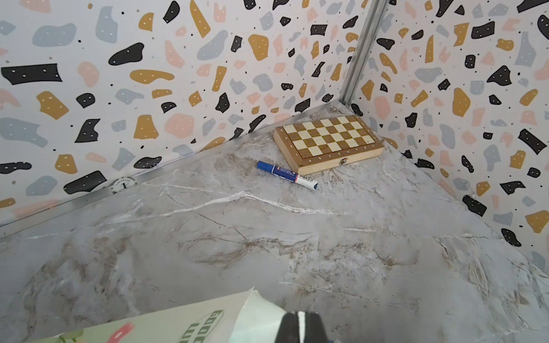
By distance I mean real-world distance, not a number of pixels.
Q: distance between the spot at (181, 150) and the spot at (346, 29)? Answer in a sentence.
Answer:
Going straight from the spot at (181, 150) to the spot at (346, 29) covers 46.7 cm.
If I'm looking through this camera, how far away is the spot at (181, 150)? Answer in a sentence.
Answer:
The scene depth at the spot at (181, 150) is 62.0 cm.
Give the depth of the spot at (83, 88) relative to the camera. Answer in a sentence.
Answer:
Along the camera's viewing axis, the spot at (83, 88) is 43.4 cm out.
is the spot at (346, 29) closer than 30 cm to the camera
Reply YES or NO.
Answer:
NO
